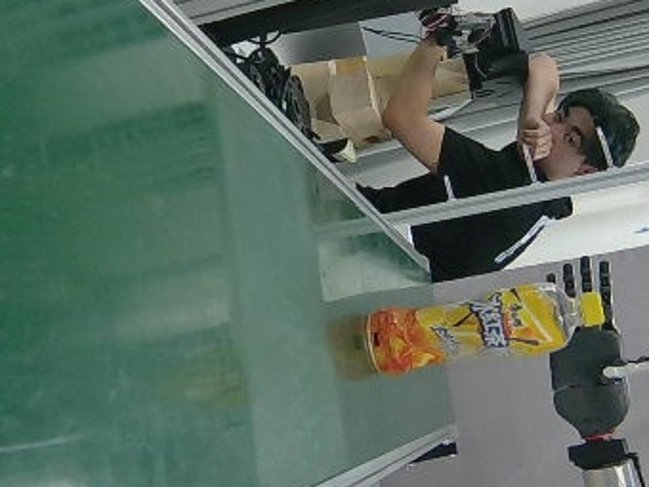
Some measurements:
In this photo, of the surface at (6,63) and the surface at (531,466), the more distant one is the surface at (531,466).
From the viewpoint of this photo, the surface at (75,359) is 0.30 meters away.
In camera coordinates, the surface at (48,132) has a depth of 0.31 meters.
